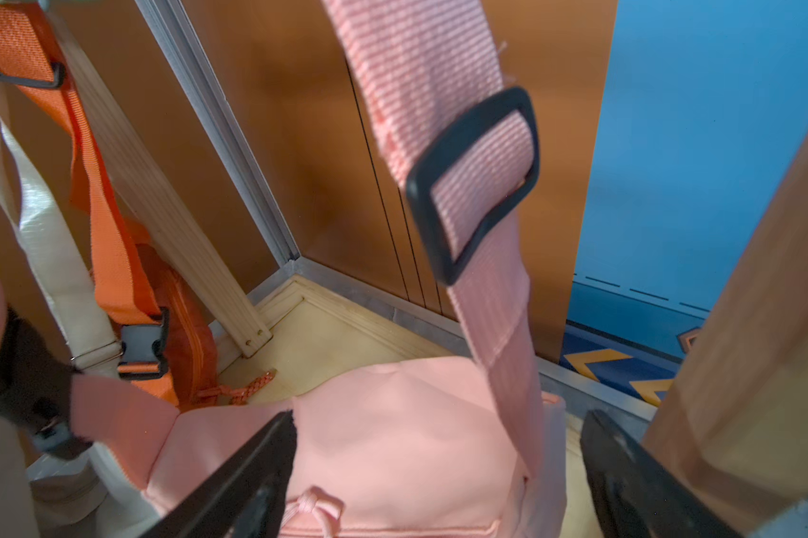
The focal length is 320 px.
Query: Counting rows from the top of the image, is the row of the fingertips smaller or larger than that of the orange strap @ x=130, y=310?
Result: larger
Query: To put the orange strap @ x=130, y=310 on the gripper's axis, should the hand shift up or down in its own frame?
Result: down
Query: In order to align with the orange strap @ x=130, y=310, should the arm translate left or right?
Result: left
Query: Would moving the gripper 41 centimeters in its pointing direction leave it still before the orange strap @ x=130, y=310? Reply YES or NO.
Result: NO
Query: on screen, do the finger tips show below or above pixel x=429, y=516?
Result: above
